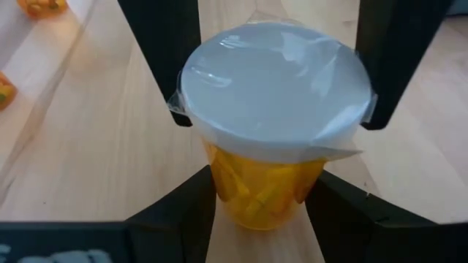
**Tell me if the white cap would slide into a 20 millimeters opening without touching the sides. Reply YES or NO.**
NO.

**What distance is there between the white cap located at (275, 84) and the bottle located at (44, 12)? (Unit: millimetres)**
About 271 millimeters apart.

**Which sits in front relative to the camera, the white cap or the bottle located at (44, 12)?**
The white cap sits closer.

